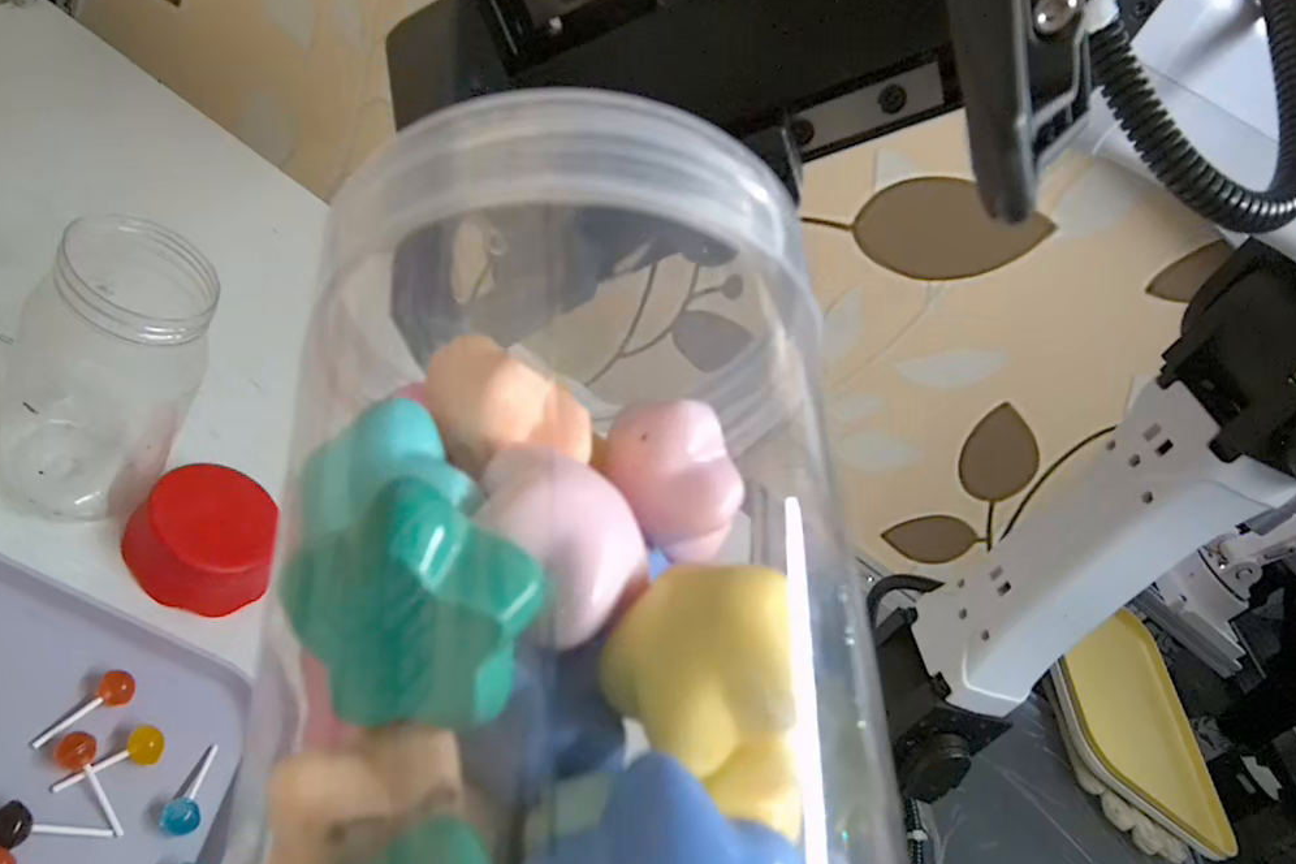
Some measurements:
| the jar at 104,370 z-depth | 36.4 cm. |
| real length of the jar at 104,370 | 13.9 cm. |
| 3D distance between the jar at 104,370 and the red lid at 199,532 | 9.0 cm. |
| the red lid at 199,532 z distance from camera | 42.2 cm. |
